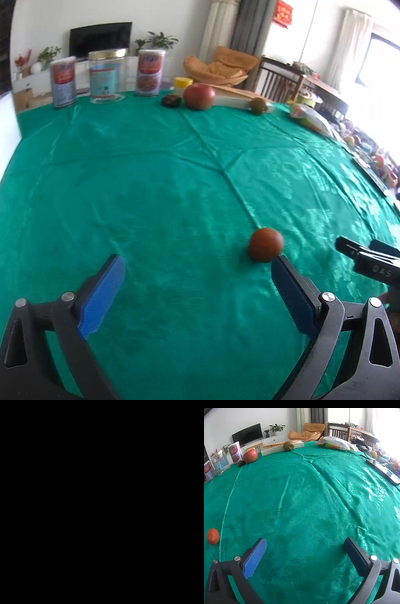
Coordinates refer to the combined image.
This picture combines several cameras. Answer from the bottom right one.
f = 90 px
Prompt: Does the tablecloth at (x=303, y=501) fall at a range of less than 200 millimeters from the camera?
1: Yes
2: No
Response: 1

Prompt: How far from the camera would you say point (x=331, y=481) is?
1: 188 millimeters
2: 383 millimeters
Response: 1

Prompt: Next, the distance between the tablecloth at (x=303, y=501) and point (x=370, y=509).
1: 124 millimeters
2: 192 millimeters
3: 464 millimeters
4: 299 millimeters
Response: 1

Prompt: How far do you reckon point (x=331, y=481) is from point (x=313, y=579)?
1: 115 millimeters
2: 181 millimeters
Response: 2

Prompt: Tell me the distance from the viewpoint to point (x=374, y=563).
1: 220 millimeters
2: 22 millimeters
3: 48 millimeters
4: 103 millimeters
Response: 3

Prompt: Which one is less deep in the scene, point (x=251, y=497) or point (x=264, y=543)?
1: point (x=264, y=543)
2: point (x=251, y=497)
Response: 1

